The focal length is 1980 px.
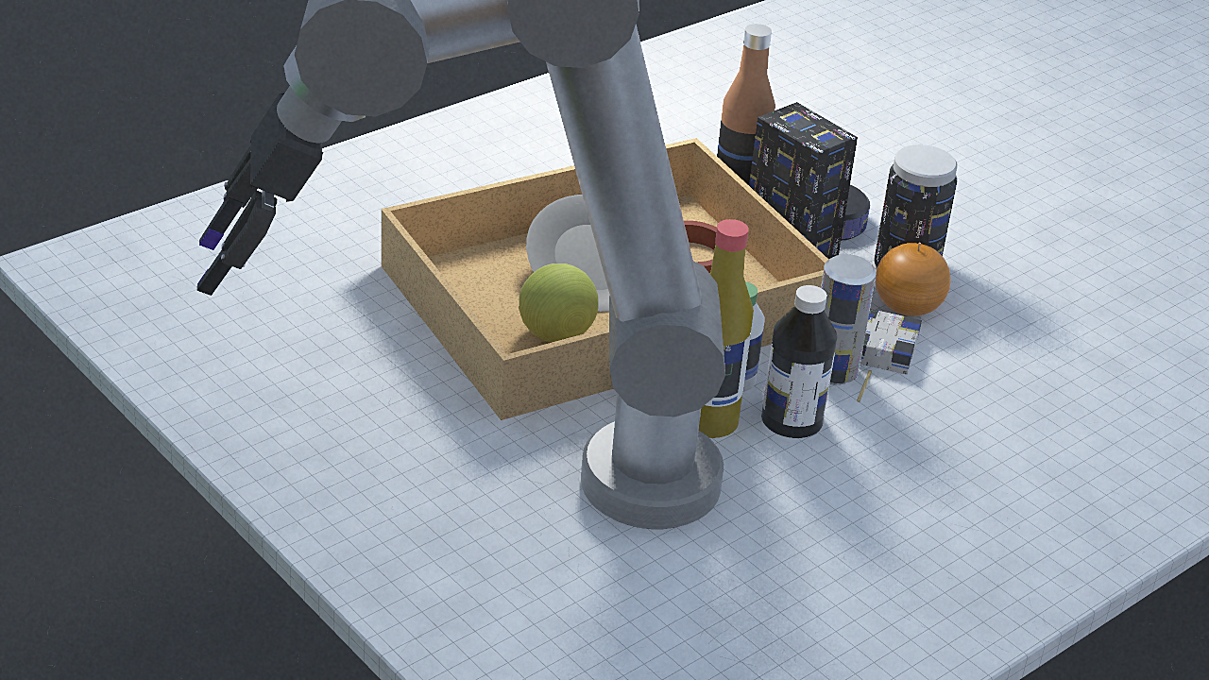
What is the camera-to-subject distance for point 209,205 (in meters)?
2.269

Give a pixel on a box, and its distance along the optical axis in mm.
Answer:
(805, 172), 2170 mm

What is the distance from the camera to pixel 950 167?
2.163m

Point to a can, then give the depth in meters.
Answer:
(848, 311), 2.009 meters

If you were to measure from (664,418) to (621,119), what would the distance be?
0.316 m

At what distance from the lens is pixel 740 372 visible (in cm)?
194.9

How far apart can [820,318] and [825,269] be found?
9.4 cm

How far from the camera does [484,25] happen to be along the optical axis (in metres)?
1.571

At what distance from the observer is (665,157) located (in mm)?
1692

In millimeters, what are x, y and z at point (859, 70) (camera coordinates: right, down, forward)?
(339, -359, 2639)

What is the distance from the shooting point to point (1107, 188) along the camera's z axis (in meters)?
2.431

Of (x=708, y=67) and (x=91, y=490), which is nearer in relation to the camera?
(x=708, y=67)

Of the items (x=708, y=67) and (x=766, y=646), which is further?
(x=708, y=67)

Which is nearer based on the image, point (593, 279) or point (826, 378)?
point (826, 378)

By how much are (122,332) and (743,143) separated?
72.3 centimetres

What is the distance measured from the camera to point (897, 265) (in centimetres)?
214.0

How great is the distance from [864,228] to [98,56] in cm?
231.9

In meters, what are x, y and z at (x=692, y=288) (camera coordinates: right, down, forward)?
(0.079, -0.046, 1.762)

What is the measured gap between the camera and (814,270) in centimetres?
214.1
